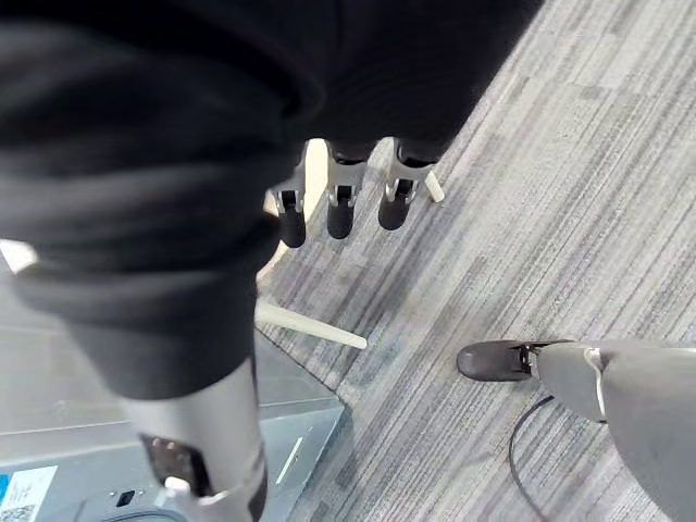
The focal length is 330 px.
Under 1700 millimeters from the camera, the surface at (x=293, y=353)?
Yes.
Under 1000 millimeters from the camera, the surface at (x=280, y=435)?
Yes.
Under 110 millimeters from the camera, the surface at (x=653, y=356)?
No.
